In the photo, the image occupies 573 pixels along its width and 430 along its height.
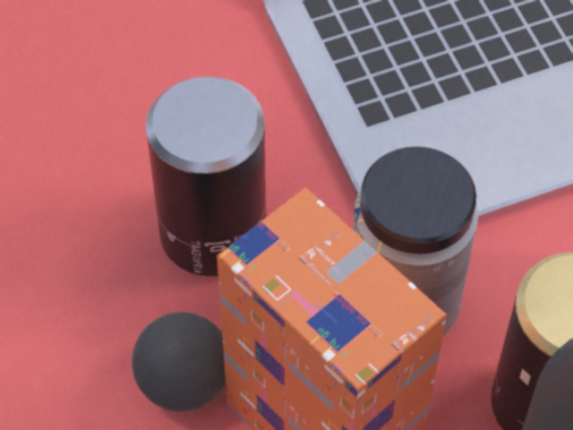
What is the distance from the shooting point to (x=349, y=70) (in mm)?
1012

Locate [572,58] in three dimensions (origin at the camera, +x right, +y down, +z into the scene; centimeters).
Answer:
(18.8, -10.3, 101.8)

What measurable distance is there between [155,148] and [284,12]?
0.738 feet

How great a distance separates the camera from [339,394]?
0.737m

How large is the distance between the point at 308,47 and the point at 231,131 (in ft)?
0.615

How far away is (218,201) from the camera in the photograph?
0.868m

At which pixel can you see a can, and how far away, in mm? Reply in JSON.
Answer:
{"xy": [206, 168], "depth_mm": 842}

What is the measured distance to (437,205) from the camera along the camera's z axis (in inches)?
32.51

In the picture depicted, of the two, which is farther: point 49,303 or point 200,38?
point 200,38

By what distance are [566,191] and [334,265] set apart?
0.275 m

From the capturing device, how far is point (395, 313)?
0.736 m

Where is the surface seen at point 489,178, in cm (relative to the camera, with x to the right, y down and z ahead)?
(12.7, -2.3, 96.8)

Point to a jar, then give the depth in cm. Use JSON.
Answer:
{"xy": [422, 220], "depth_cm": 82.1}

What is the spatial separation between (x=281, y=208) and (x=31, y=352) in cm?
22.7

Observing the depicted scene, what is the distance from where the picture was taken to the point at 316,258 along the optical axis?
29.59 inches

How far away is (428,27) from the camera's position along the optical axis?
1.031m

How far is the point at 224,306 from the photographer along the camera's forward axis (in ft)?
2.599

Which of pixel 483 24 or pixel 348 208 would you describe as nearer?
pixel 348 208

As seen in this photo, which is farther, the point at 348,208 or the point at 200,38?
the point at 200,38
